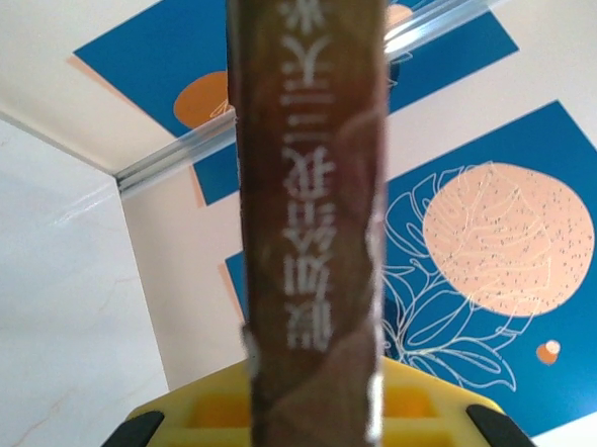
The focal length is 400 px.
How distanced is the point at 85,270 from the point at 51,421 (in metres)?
0.20

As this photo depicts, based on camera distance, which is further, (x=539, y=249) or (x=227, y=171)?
(x=227, y=171)

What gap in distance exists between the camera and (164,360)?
0.68m

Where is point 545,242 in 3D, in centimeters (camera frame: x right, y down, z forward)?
(36.4, 2.7, 57.2)

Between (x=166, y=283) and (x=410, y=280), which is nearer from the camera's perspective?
(x=410, y=280)

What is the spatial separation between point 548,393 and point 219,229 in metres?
0.56

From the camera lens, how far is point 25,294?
0.45 m

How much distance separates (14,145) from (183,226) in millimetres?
288

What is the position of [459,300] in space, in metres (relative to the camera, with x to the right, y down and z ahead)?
(0.239, 0.115, 0.584)

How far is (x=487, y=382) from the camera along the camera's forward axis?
1.788 ft

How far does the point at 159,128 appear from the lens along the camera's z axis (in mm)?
712

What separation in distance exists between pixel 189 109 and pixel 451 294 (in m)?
0.53

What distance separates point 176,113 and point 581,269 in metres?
0.68

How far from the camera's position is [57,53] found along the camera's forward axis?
0.51 meters

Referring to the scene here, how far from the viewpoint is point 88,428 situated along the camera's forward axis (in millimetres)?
441

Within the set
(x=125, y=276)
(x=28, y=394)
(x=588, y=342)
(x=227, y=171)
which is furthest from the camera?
(x=227, y=171)

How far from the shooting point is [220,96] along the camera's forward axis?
69.9 cm

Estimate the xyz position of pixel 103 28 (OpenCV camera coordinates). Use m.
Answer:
(-0.251, -0.251, 0.509)

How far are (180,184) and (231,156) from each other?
112mm

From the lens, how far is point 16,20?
46.2cm

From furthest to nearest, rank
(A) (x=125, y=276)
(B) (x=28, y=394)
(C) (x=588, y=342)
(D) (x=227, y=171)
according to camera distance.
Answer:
(D) (x=227, y=171), (A) (x=125, y=276), (C) (x=588, y=342), (B) (x=28, y=394)

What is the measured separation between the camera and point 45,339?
44.2 centimetres

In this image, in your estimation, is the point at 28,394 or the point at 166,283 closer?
the point at 28,394
